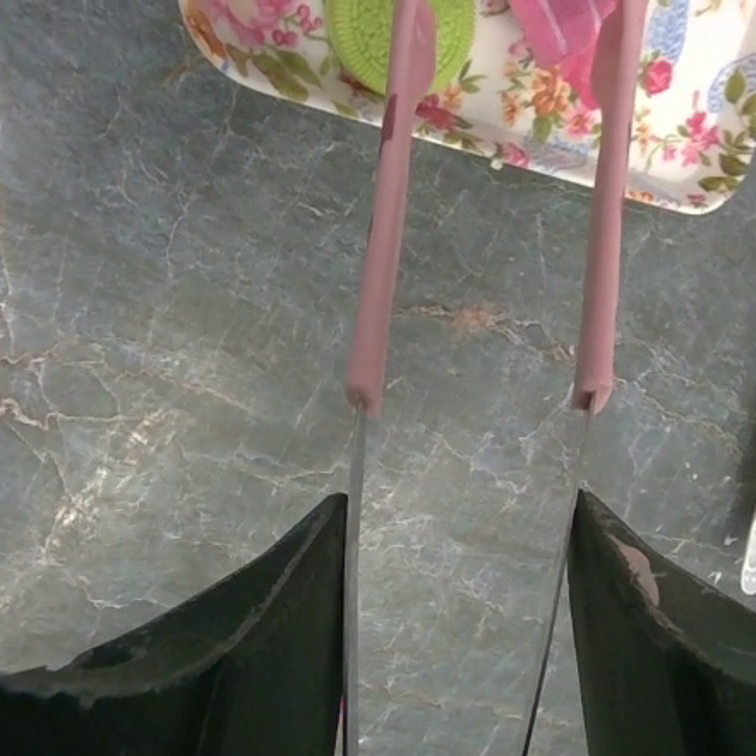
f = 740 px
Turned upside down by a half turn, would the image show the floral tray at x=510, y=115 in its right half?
no
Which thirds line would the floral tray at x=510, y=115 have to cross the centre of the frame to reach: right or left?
left
